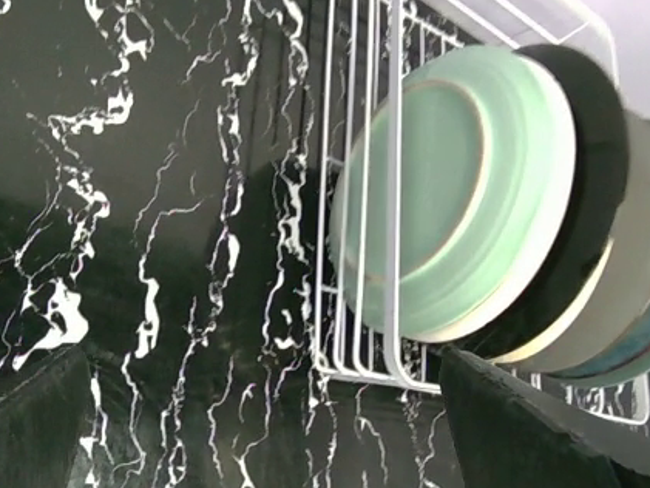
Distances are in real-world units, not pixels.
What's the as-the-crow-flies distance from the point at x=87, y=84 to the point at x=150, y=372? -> 195 mm
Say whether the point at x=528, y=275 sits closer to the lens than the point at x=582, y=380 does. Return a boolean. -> True
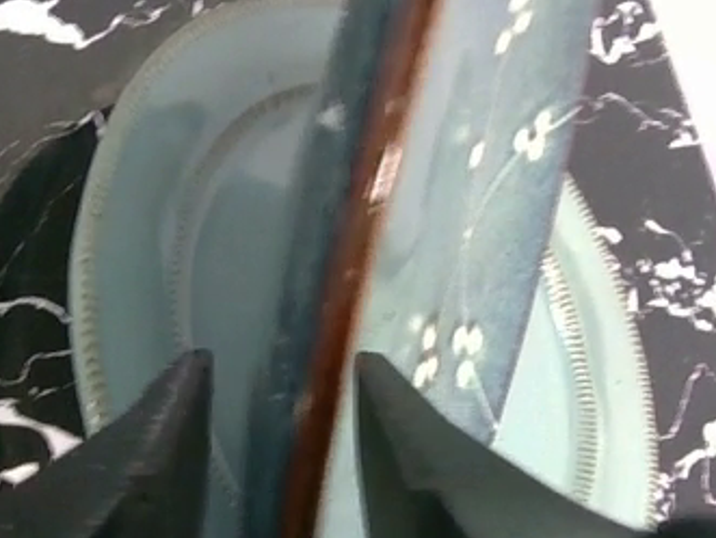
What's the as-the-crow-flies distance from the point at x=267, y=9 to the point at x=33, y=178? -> 81 mm
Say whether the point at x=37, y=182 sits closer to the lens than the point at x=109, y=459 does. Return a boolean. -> False
